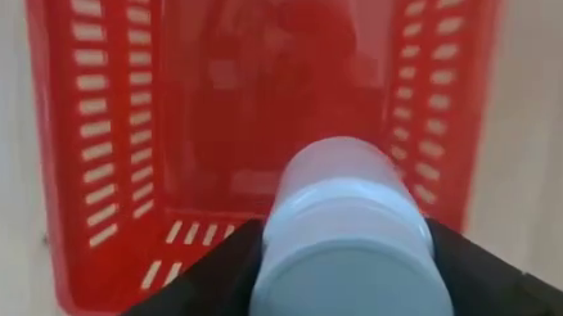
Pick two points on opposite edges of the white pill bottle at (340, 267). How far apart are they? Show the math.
Physical span ≈ 2.9 cm
Endpoints: (261, 267), (435, 267)
Apparent span = 435 - 261 = 174 px
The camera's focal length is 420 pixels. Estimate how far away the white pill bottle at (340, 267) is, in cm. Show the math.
Depth = focal length * physical span / apparent span = 420 * 2.9 / 174 = 7.0 cm
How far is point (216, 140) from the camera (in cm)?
16.5
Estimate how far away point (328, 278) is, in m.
0.069
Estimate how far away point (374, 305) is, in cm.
6.9
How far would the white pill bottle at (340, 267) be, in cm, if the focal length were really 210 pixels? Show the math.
Depth = focal length * physical span / apparent span = 210 * 2.9 / 174 = 3.5 cm
